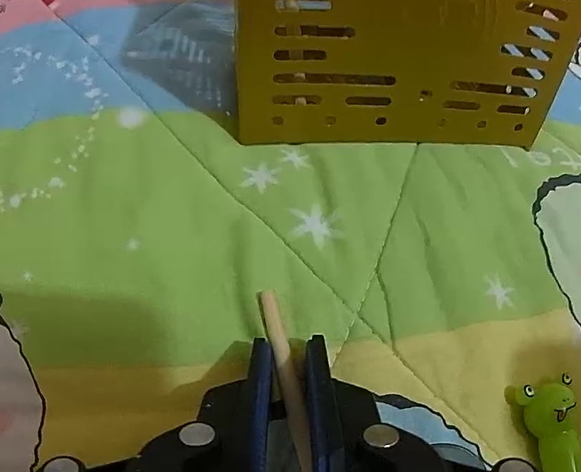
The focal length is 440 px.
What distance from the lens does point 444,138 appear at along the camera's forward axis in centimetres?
19.3

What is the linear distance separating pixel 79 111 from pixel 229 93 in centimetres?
7.3

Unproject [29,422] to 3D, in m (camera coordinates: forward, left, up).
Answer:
(0.109, 0.080, -0.057)

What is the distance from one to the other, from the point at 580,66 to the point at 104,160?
0.321 m

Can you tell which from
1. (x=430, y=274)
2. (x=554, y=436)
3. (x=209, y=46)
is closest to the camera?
(x=554, y=436)

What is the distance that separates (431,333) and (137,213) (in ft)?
0.367

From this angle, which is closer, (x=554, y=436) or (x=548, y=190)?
(x=554, y=436)

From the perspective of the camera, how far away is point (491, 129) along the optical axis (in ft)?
0.628

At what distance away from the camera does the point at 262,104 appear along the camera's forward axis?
17.1 cm

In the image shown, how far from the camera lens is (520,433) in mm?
116

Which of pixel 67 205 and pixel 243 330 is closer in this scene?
pixel 243 330

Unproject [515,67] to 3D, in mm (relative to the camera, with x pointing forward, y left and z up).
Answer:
(168, -100, 75)

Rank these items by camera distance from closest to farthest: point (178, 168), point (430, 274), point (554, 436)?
point (554, 436), point (430, 274), point (178, 168)

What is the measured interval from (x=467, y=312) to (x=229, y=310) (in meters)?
0.080

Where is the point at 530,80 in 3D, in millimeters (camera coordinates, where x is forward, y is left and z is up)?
(170, -109, 71)

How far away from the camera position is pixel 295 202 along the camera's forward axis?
16.5cm

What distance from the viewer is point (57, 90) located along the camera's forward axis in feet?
0.637

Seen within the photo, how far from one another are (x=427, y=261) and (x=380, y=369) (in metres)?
0.045

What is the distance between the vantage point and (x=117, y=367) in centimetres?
12.3

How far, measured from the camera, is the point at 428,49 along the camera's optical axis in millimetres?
157

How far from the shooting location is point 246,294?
141 mm

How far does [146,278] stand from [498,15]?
0.542 feet

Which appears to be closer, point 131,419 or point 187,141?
point 131,419
